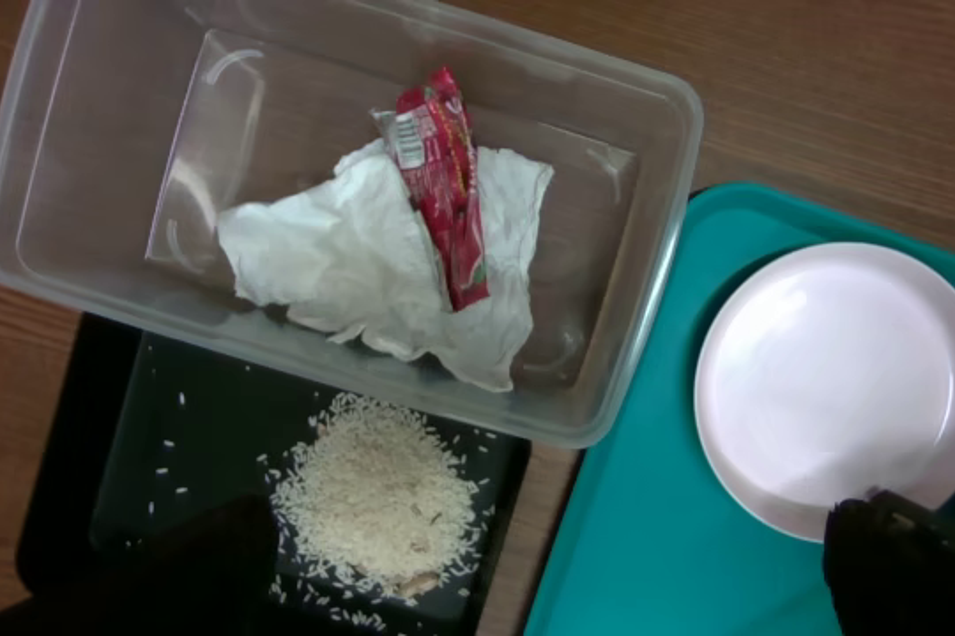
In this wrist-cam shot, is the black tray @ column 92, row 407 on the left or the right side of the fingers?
left
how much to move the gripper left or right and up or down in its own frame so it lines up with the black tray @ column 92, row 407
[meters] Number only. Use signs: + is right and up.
[-0.286, -0.131]
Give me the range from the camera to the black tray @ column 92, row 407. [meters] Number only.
0.352
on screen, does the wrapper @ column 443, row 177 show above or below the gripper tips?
above
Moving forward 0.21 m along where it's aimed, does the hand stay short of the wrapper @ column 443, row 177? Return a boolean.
true
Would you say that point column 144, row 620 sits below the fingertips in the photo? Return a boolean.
true
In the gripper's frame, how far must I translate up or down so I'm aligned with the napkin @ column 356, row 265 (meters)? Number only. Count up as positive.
-0.052
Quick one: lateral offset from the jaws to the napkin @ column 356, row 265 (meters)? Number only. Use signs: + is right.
-0.120
